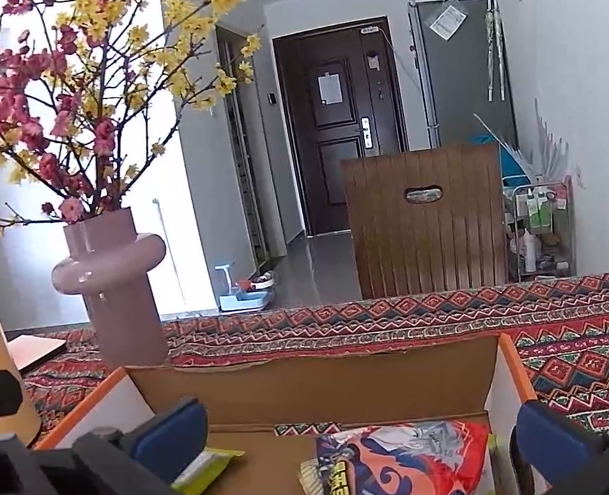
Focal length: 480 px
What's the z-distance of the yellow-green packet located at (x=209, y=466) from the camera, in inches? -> Looks like 12.2 inches.
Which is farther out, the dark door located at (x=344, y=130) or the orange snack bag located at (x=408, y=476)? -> I'd go with the dark door.
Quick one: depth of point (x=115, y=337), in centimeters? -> 53.0 centimeters or so.
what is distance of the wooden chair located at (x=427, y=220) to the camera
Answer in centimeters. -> About 112.0 centimeters.
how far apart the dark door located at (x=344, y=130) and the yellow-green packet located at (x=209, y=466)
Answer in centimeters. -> approx 464.0 centimeters
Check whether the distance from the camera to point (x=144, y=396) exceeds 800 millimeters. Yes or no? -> no
